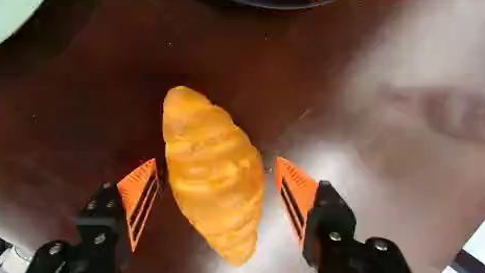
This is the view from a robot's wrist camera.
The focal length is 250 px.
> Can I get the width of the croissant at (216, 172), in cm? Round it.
About 6 centimetres, judging by the image.
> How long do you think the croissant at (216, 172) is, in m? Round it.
0.12 metres.
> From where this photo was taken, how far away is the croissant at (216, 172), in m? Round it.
It's 0.16 metres away.
